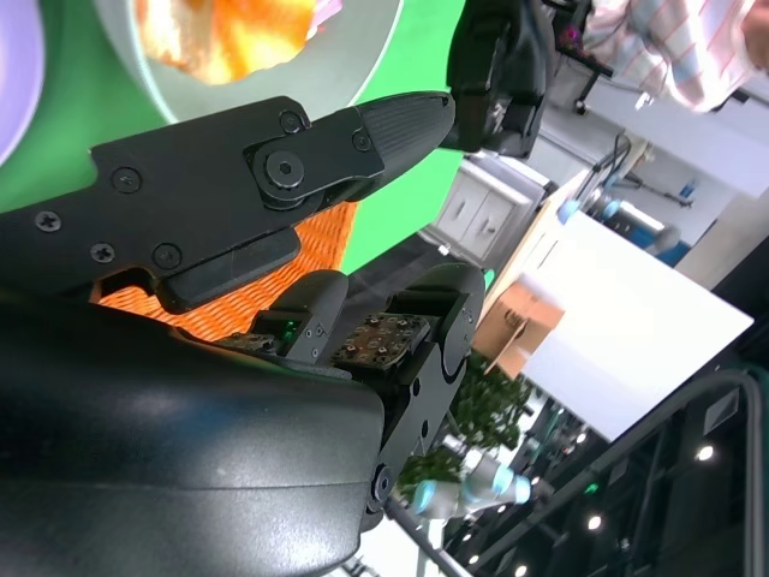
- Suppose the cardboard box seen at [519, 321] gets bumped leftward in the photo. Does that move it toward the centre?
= yes
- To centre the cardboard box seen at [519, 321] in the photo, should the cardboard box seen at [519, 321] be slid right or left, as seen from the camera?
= left
